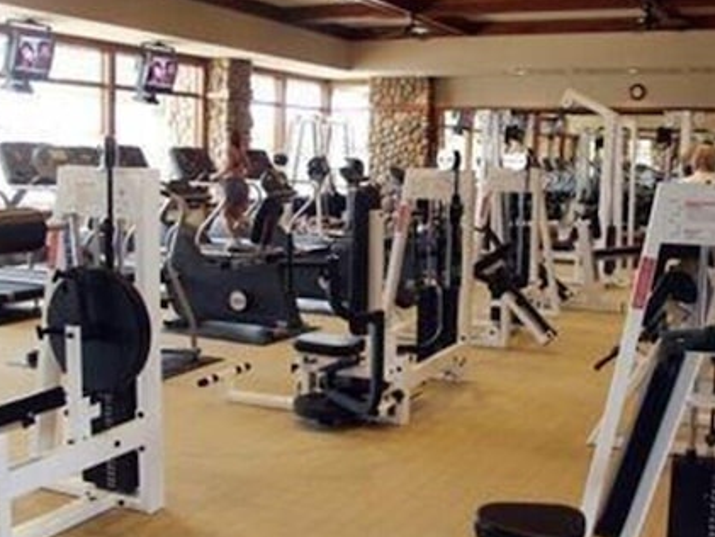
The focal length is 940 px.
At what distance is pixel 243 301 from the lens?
283 inches

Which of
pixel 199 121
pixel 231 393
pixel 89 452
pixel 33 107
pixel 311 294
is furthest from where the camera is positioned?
pixel 199 121

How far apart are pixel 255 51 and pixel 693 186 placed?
33.3ft

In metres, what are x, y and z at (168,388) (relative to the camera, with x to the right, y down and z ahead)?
(-1.11, 0.71, 5.65)

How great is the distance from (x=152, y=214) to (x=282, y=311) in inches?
138

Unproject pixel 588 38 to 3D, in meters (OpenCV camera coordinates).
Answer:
(3.16, -3.16, 12.65)

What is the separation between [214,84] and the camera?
42.6 ft

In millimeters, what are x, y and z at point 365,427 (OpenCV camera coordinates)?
(46, 820, 4884)

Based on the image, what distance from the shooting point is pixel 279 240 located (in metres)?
8.01

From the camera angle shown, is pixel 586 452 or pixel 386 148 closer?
pixel 586 452

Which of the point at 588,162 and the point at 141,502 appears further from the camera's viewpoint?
the point at 588,162

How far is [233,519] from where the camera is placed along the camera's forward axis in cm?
365

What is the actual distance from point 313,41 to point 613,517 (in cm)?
1175

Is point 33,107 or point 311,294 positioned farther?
point 33,107

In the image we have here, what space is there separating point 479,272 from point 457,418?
5.97 feet

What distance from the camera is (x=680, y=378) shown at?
7.69 feet

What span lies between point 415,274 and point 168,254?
188 centimetres

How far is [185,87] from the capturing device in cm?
1291

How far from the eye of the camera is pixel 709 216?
270 cm

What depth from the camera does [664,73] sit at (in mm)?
13215

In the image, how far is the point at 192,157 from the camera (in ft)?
35.9

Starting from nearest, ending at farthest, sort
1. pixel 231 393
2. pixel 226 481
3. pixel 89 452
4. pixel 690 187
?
pixel 690 187 → pixel 89 452 → pixel 226 481 → pixel 231 393

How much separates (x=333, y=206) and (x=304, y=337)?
4.78 m
